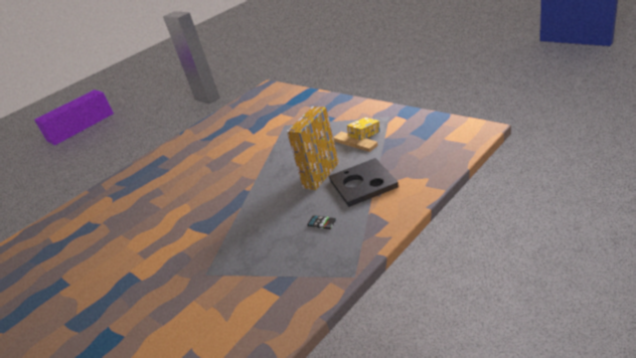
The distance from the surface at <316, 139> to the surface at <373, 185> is 16.7 cm.
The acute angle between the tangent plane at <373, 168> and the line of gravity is 90 degrees.
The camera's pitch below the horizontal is 34 degrees.
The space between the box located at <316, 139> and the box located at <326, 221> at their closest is 9.9 cm.
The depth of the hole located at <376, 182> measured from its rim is 1.2 cm.
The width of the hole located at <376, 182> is 3.4 cm.
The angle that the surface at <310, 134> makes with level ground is 90 degrees.
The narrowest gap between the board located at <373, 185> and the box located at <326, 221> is 4.8 cm.
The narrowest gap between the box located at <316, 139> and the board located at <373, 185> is 1.3 cm.
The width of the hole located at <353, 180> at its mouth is 4.9 cm.
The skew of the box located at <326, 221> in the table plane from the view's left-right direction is 25 degrees.
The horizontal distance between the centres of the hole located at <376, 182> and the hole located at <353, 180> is 5.7 cm.
